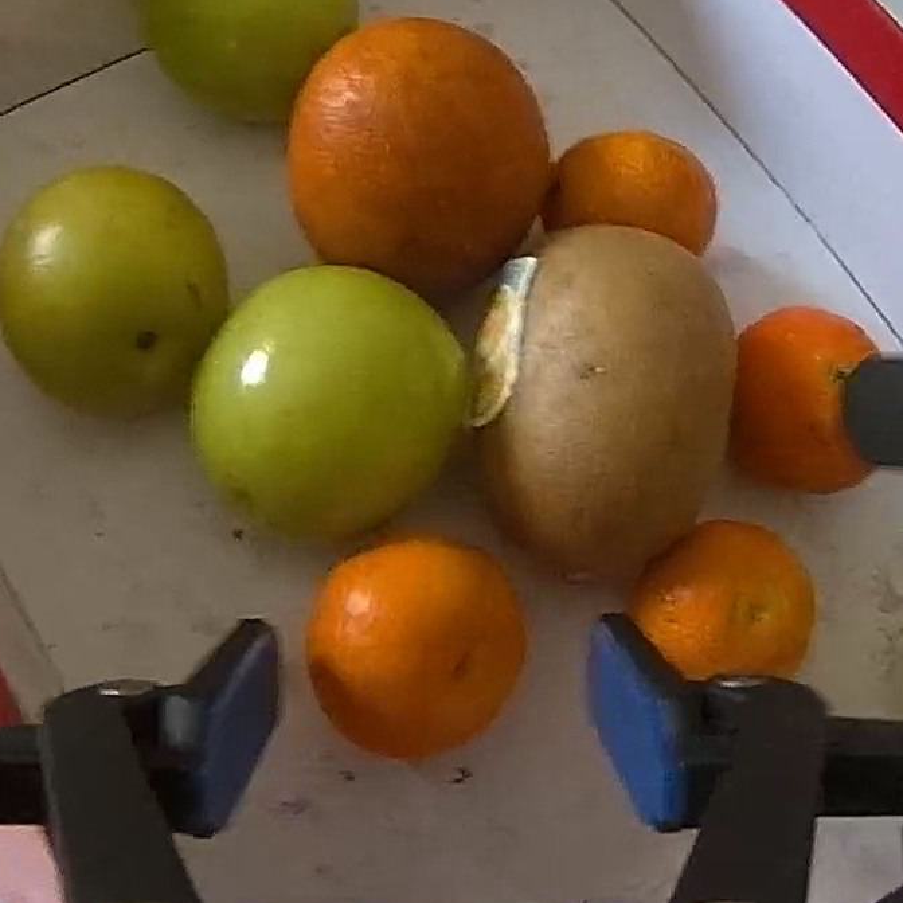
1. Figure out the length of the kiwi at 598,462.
6.6 centimeters.
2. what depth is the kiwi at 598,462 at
17.4 centimeters.
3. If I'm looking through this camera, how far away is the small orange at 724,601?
18.0 centimeters.
